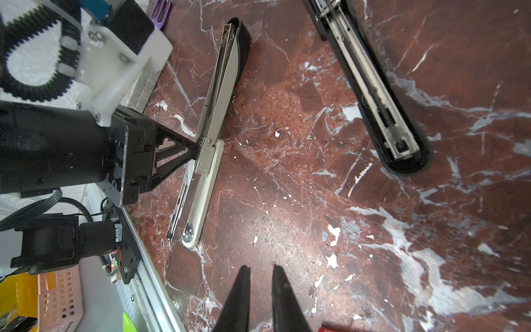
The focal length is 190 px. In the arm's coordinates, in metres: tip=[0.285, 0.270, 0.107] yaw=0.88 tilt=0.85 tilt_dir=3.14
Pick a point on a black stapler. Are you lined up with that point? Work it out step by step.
Black stapler: pixel (373, 94)
Going straight down, the gripper lands at: (318, 239)
Error right in the image ~ 0.055 m
Error up in the image ~ 0.103 m
Image right, in the arm's axes = (cos(yaw), sin(yaw)) = (cos(0.88), sin(0.88)) = (0.637, 0.771)
Image up, in the arm's axes = (-sin(yaw), cos(yaw)) = (-0.771, 0.637)
Move = error right * image right + error up * image up = 0.055 * (0.637, 0.771) + 0.103 * (-0.771, 0.637) = (-0.044, 0.108) m
Target = tip + move = (0.285, 0.270) + (-0.044, 0.108) = (0.241, 0.378) m
Length of the move = sqrt((-0.044)**2 + 0.108**2) = 0.117 m
Lined up (within 0.02 m)? 0.117 >= 0.02, so no
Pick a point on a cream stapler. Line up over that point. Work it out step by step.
Cream stapler: pixel (212, 137)
Going straight down, the gripper lands at: (318, 239)
Error right in the image ~ -0.123 m
Error up in the image ~ 0.108 m
Image right, in the arm's axes = (cos(yaw), sin(yaw)) = (cos(0.88), sin(0.88)) = (0.637, 0.771)
Image up, in the arm's axes = (-sin(yaw), cos(yaw)) = (-0.771, 0.637)
Move = error right * image right + error up * image up = -0.123 * (0.637, 0.771) + 0.108 * (-0.771, 0.637) = (-0.162, -0.026) m
Target = tip + move = (0.285, 0.270) + (-0.162, -0.026) = (0.123, 0.244) m
Length of the move = sqrt((-0.162)**2 + (-0.026)**2) = 0.164 m
Lined up before moving (within 0.02 m)? 0.164 >= 0.02, so no
